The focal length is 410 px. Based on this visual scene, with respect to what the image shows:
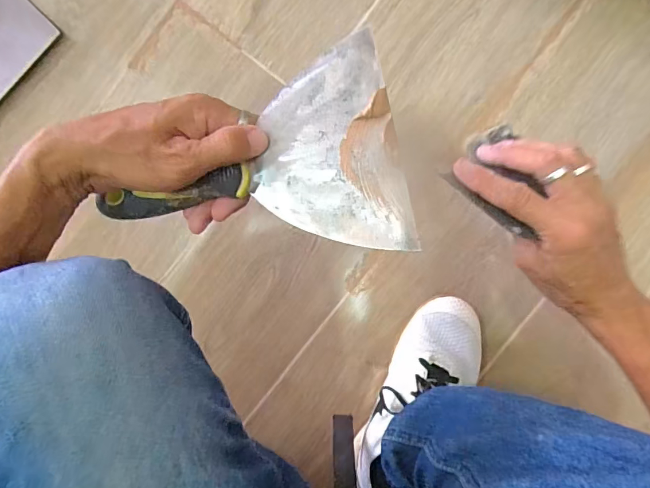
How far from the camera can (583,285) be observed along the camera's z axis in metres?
0.287

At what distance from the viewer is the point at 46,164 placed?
23.1 centimetres

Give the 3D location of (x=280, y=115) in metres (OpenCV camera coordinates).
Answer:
(-0.029, -0.085, 0.273)

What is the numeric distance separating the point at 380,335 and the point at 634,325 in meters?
0.295

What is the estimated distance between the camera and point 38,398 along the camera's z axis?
0.598 feet

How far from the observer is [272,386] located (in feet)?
1.792

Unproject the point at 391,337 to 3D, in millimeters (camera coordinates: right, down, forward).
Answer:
(88, 123, 542)

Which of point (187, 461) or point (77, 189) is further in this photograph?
point (77, 189)

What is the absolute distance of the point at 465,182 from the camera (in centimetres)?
29.3

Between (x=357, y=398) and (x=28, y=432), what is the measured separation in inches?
16.38

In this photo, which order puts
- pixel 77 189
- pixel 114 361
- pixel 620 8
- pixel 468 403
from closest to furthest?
pixel 114 361 → pixel 77 189 → pixel 468 403 → pixel 620 8

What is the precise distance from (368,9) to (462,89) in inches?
6.27

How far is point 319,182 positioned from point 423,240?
0.295 metres

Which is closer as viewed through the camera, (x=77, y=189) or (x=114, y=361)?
(x=114, y=361)

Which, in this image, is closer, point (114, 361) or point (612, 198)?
point (114, 361)

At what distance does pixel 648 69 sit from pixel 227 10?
1.795 feet

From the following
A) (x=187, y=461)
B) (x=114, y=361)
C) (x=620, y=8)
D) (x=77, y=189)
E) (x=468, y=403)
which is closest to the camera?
(x=114, y=361)

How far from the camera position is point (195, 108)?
0.254 m

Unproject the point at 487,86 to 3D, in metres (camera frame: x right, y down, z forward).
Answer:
(0.210, -0.203, 0.531)

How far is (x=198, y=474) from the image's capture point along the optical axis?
236 mm

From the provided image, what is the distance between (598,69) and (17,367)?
0.658 m

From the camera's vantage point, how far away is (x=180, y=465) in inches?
8.85

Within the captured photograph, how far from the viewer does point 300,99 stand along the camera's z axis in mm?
271
